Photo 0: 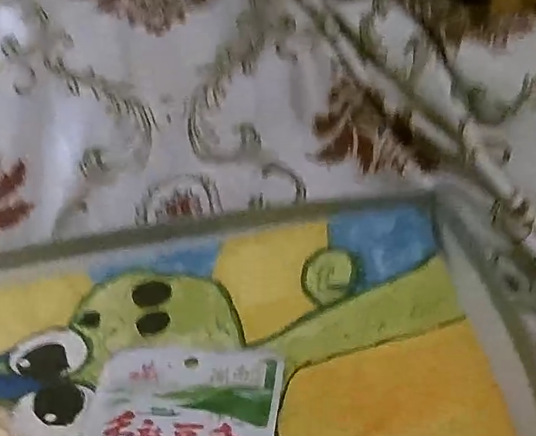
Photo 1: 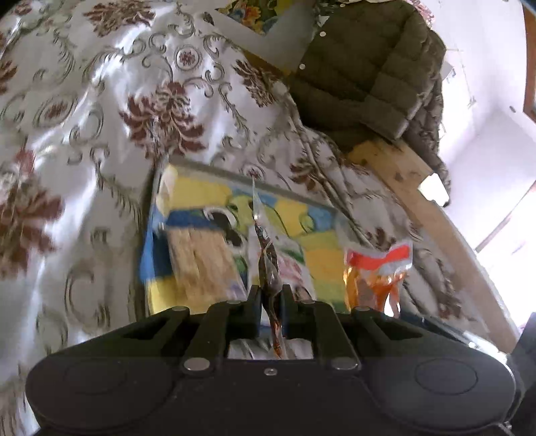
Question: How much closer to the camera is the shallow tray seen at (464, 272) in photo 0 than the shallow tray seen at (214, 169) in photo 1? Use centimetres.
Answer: 5.4 cm

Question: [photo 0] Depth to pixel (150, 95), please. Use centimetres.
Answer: 46.3 cm

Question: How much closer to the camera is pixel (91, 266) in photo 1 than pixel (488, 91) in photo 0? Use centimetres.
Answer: 20.2 cm

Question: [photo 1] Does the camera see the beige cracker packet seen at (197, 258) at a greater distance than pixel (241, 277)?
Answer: no

